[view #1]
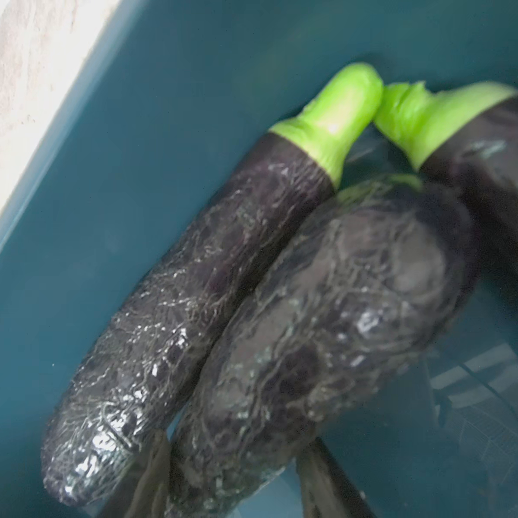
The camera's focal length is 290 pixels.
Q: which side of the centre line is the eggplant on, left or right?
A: left
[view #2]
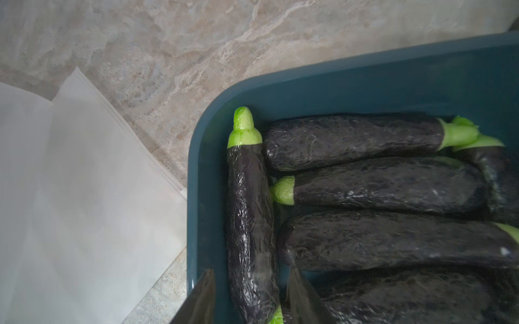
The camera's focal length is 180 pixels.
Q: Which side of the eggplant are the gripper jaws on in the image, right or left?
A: left
